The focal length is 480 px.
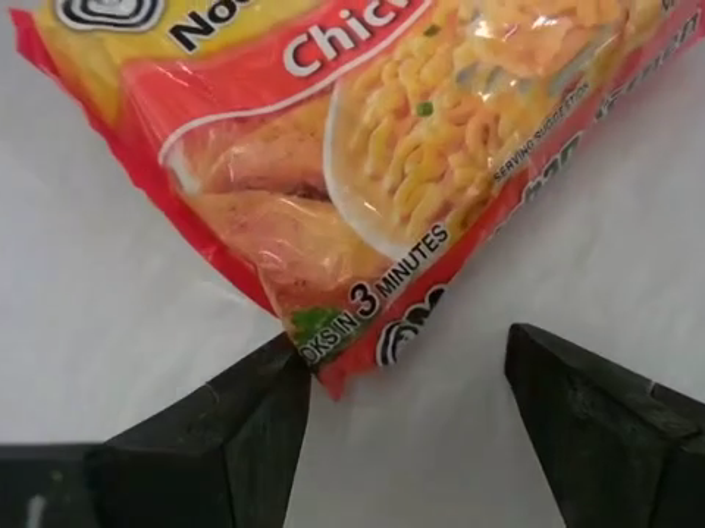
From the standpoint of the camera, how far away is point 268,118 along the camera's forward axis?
84 millimetres

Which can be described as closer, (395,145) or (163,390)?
(395,145)

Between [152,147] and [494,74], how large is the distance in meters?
0.061

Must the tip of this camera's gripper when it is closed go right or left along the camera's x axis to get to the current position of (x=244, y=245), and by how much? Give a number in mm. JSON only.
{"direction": "left", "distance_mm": 32}

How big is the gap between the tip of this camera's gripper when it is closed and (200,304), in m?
0.050

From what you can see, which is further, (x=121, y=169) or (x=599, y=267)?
(x=121, y=169)

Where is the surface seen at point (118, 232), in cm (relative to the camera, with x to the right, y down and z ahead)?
(-5.7, -0.8, 11.8)

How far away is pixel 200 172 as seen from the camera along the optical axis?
0.272 feet

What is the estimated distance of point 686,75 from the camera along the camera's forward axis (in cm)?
10.2

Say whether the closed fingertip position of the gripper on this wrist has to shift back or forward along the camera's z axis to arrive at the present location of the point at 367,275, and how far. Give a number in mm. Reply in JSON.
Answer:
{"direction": "back", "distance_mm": 28}

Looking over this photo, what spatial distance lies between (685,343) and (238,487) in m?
0.087

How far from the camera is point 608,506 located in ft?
0.224

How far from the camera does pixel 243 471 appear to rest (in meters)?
0.066

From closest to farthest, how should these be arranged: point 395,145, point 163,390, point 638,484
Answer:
point 638,484 < point 395,145 < point 163,390

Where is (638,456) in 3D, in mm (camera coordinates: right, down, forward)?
(38, 26, 61)

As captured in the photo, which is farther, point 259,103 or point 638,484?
point 259,103

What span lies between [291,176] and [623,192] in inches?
2.76

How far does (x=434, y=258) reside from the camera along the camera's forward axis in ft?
0.270

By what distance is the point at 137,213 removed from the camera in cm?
11.8

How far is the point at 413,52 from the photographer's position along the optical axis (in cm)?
8.3

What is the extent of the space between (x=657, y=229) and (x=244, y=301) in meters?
0.090

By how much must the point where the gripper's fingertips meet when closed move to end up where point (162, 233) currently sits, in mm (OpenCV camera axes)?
(-60, -27, 8)

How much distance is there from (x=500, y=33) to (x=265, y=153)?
0.046m

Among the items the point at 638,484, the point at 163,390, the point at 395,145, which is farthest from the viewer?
the point at 163,390

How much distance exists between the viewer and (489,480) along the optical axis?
0.092 m

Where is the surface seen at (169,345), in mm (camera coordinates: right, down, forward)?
(-42, 19, 110)

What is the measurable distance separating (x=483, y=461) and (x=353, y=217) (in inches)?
2.17
